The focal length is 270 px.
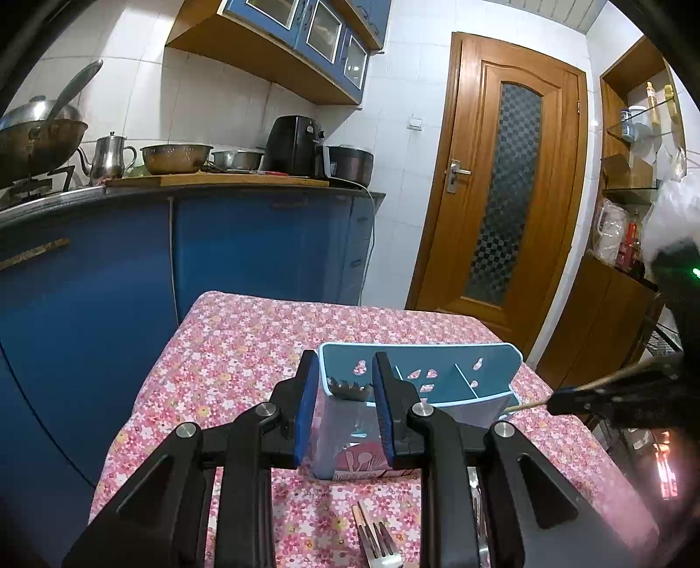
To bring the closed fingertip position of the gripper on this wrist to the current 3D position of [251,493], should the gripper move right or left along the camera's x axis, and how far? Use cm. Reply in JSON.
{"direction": "left", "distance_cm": 2.2}

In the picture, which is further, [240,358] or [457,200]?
[457,200]

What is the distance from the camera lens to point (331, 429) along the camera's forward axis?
16.2cm

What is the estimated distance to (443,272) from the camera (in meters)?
1.428

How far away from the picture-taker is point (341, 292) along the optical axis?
1.335 m

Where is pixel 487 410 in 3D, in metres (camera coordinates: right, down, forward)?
(0.106, 0.091, 0.172)

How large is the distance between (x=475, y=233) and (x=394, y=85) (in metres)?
0.985

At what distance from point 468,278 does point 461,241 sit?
21.1cm

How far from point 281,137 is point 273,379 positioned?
3.352ft

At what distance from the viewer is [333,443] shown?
0.169 m

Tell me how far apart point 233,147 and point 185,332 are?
1.013m

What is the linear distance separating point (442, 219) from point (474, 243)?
21.9cm

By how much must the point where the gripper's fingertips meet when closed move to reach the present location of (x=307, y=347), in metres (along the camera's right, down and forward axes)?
(-0.057, 0.042, 0.235)

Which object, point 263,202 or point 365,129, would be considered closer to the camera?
point 263,202

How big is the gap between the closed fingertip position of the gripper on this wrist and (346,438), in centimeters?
7.4

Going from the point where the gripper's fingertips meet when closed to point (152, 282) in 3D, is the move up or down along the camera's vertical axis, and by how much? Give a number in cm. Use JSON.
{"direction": "up", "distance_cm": 5.1}

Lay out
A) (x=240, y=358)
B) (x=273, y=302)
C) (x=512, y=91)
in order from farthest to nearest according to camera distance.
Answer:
(x=512, y=91)
(x=273, y=302)
(x=240, y=358)

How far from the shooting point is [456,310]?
147.0 centimetres

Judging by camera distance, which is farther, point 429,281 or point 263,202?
point 429,281

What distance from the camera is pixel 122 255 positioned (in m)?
0.317

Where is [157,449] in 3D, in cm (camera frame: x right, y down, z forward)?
(-5.6, 4.6, 5.4)

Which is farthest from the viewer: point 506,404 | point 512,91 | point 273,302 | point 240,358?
point 512,91

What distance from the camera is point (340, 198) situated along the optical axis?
1.015 m

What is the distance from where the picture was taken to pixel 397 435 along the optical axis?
0.233ft

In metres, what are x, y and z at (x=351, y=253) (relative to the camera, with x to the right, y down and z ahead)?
(0.011, -0.185, 1.295)

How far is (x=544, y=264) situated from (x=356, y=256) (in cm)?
106.4

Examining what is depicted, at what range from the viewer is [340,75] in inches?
39.59
